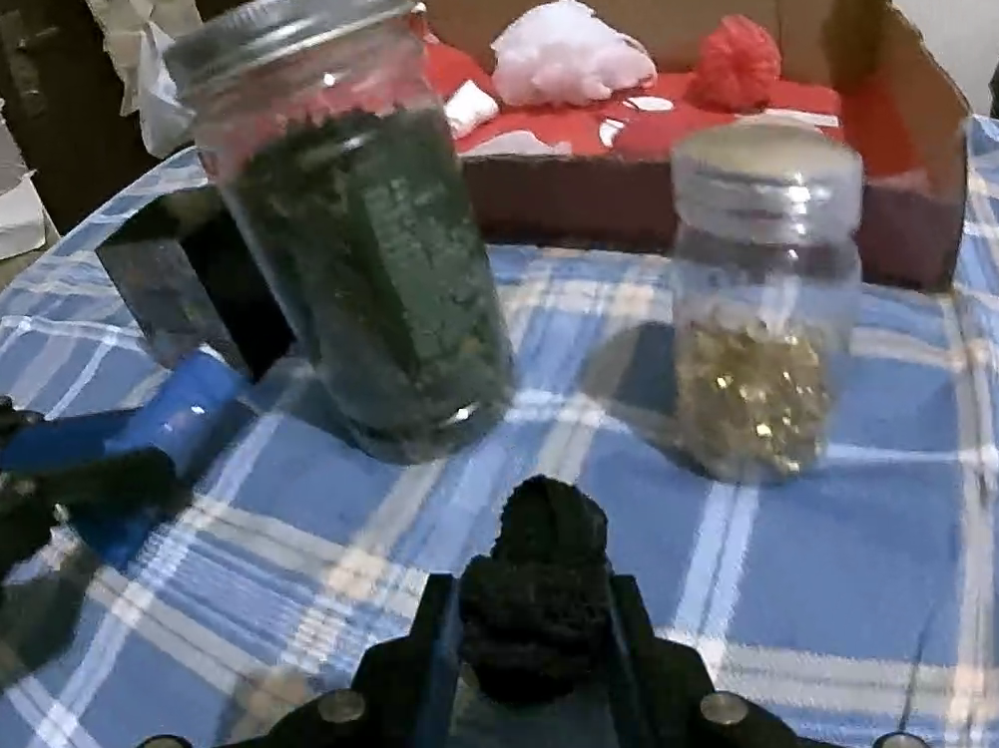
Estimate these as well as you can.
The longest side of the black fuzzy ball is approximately 0.047 m.
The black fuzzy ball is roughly 0.028 m across.
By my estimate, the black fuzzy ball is 0.108 m from the camera.
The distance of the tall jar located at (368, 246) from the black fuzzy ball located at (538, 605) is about 0.082 m.
